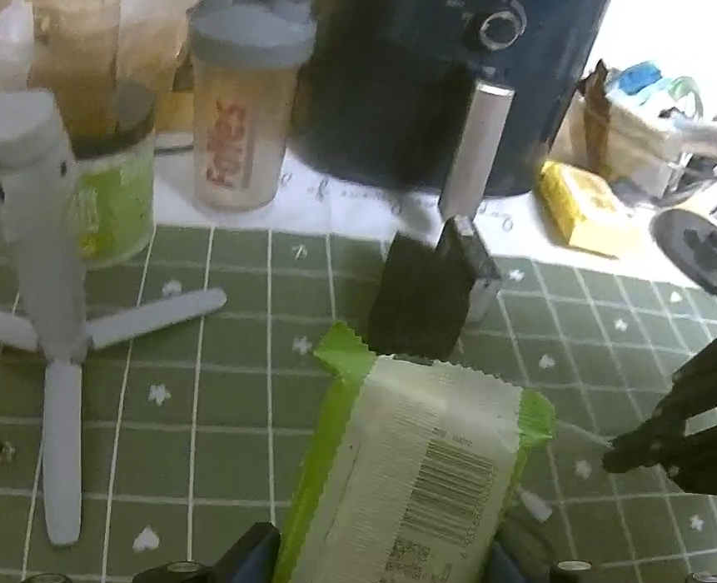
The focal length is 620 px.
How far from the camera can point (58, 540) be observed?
11.61 inches

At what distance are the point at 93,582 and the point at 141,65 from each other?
0.456 meters

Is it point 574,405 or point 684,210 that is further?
point 684,210

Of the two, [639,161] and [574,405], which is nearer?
[574,405]

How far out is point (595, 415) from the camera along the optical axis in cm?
44.8

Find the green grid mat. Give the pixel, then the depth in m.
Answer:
(187, 440), 0.363 m

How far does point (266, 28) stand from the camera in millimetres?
397

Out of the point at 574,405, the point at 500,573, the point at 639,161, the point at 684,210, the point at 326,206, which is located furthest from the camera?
the point at 684,210

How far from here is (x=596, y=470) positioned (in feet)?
1.346

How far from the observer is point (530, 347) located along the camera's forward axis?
1.588 feet

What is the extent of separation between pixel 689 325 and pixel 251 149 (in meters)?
0.446

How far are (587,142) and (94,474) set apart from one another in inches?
24.09

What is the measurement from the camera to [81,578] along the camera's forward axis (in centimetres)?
28.6

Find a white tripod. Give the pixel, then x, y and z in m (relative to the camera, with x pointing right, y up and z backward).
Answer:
[53,305], at (-0.171, -0.002, -0.319)

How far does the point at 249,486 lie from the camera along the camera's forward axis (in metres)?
0.350

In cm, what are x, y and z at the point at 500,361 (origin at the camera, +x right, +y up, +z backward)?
(11.0, -5.2, -46.7)

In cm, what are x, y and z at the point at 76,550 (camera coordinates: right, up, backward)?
(-16.0, -13.8, -29.7)

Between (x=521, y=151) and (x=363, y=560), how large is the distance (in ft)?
1.695

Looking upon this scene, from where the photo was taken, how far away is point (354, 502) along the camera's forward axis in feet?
0.428
